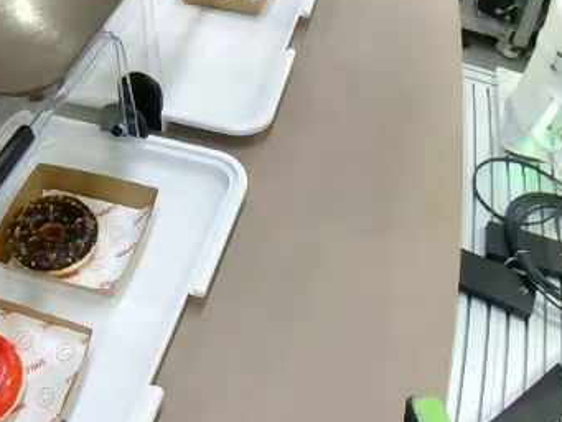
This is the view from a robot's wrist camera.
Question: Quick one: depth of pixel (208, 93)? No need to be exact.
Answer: 75 centimetres.

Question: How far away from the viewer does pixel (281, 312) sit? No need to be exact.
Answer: 57 centimetres.

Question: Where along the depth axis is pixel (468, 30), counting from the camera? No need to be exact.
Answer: 251 centimetres.

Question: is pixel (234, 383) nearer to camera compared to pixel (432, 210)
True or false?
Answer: True.

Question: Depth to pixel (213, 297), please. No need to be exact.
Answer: 57 centimetres.

